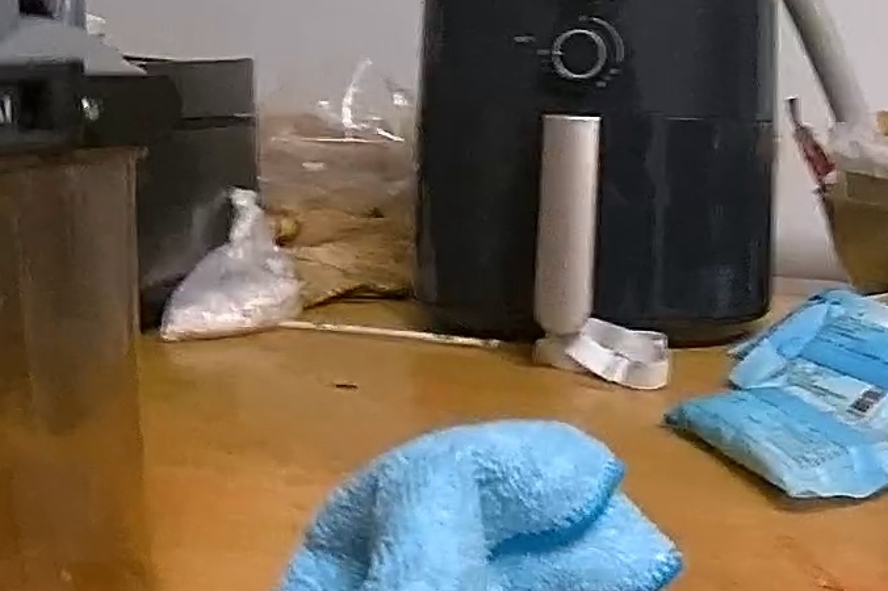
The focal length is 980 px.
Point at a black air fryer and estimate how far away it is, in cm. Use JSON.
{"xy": [648, 26], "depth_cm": 60.0}
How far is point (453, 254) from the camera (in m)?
0.673
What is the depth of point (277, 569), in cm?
34.5
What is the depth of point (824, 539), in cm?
38.5
